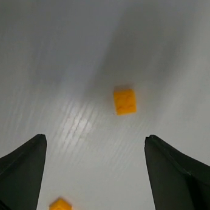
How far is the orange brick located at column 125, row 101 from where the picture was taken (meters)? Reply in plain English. Seen from the camera, the orange brick located at column 125, row 101 lies at a depth of 0.187 meters.
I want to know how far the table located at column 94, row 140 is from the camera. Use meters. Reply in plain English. The distance between the lens and the table located at column 94, row 140 is 0.203 meters.
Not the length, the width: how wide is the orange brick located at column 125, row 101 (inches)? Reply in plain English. To grasp the orange brick located at column 125, row 101, the gripper must open about 0.6 inches.
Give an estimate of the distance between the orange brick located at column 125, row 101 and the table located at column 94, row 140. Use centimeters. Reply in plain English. The direct distance between the orange brick located at column 125, row 101 and the table located at column 94, row 140 works out to 4.4 centimeters.
